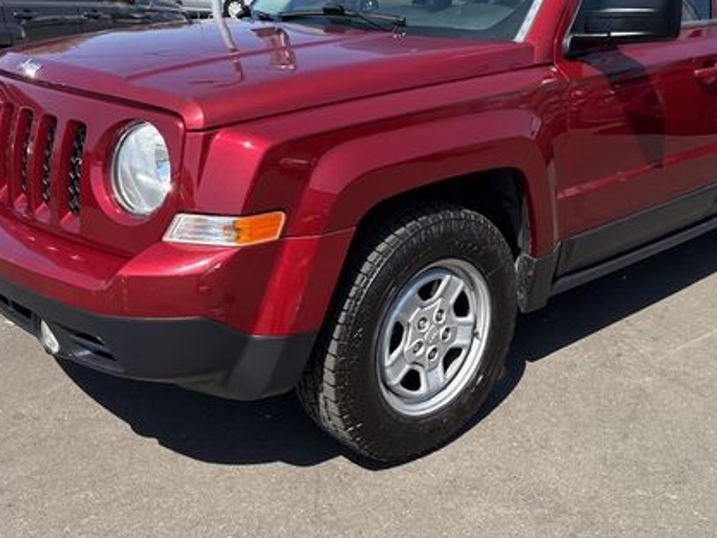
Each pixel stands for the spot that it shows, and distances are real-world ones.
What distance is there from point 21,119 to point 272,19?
130 cm

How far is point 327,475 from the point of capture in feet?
9.42

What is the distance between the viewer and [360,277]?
2.50 meters

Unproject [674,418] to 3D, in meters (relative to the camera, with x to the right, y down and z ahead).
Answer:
(1.21, 0.57, 3.20)

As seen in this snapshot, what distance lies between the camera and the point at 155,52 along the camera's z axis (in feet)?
9.07

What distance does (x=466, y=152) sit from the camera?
2.61 meters

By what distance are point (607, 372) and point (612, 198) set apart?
2.50 feet

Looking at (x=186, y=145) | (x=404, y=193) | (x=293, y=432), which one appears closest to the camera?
(x=186, y=145)

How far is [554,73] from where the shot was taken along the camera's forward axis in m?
2.91

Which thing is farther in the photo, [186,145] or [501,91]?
[501,91]

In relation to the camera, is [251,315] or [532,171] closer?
[251,315]

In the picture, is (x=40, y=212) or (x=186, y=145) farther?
(x=40, y=212)

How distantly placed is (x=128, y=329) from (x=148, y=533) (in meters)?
0.69

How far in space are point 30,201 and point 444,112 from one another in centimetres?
131

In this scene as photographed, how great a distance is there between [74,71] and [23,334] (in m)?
1.69

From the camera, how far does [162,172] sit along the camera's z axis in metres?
2.31

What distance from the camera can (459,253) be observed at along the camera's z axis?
8.98 feet

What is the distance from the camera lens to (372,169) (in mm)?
2377

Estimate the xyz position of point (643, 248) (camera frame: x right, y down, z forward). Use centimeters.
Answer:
(127, -9, 369)

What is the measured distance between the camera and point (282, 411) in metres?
3.27

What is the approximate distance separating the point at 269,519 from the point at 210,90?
131cm

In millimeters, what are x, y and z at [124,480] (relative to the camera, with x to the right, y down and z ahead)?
(-761, 689, 2845)

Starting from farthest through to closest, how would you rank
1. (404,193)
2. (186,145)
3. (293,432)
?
(293,432) > (404,193) > (186,145)
